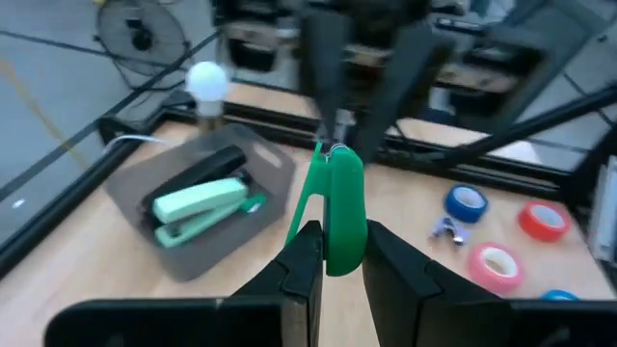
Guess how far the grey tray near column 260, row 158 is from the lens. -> 17.8 inches
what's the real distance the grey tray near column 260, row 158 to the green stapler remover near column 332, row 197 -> 14.4 inches
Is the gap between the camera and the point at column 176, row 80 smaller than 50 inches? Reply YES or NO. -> NO
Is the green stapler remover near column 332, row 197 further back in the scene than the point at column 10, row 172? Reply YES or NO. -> NO
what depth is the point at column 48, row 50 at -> 99.8 inches
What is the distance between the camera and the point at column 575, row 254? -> 17.4 inches
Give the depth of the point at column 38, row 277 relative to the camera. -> 13.4 inches
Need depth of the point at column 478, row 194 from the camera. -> 18.8 inches
